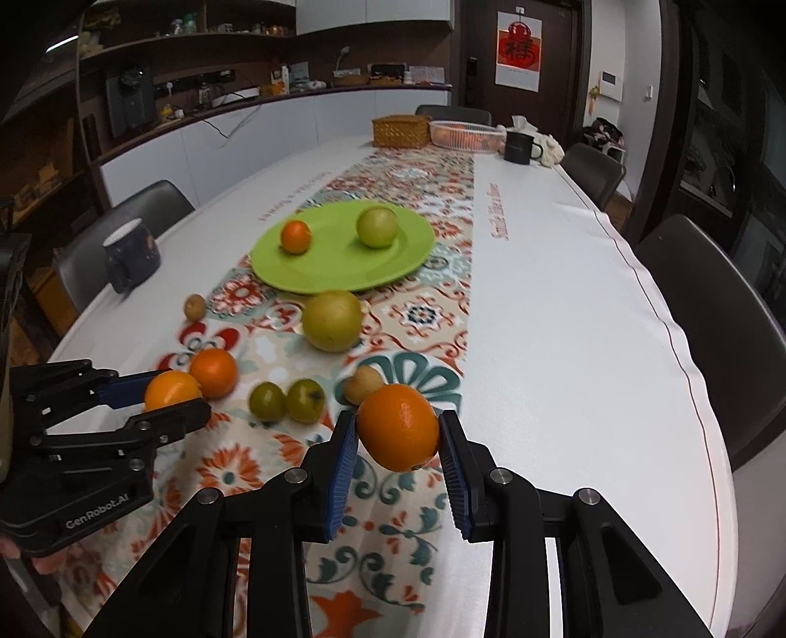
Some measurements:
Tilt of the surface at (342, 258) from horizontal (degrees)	1 deg
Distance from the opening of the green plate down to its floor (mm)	17 millimeters
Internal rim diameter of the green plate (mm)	199 millimeters
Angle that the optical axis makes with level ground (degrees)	43 deg
